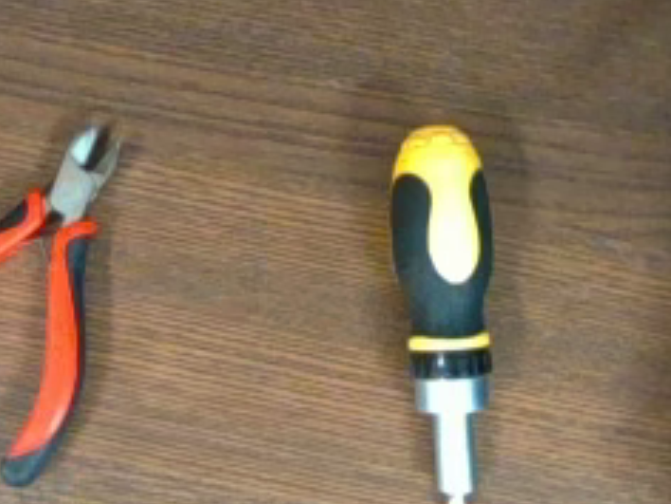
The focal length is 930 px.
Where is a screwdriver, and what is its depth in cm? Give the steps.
Location: (442, 189)
Edge pixels: (440, 126), (440, 491)
Size in the image = 491 - 126 = 365 px
Actual size: about 11.0 cm
Depth = focal length * actual size / size in the image = 930 * 11.0 / 365 = 28.0 cm
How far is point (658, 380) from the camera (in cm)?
29.8
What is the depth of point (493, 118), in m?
0.303
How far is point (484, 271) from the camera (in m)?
0.271
